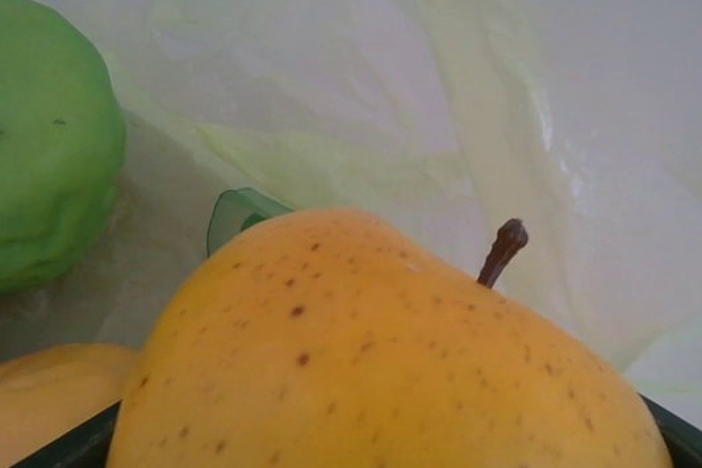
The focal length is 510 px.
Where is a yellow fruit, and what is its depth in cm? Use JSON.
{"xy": [380, 396], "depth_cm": 5.3}
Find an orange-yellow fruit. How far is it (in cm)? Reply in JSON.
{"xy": [19, 402], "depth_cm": 9.8}
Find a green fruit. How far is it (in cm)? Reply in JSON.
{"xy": [25, 133], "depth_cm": 10.0}
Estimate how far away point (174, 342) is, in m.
0.064
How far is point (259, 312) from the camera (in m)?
0.060
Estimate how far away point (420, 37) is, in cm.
21.8
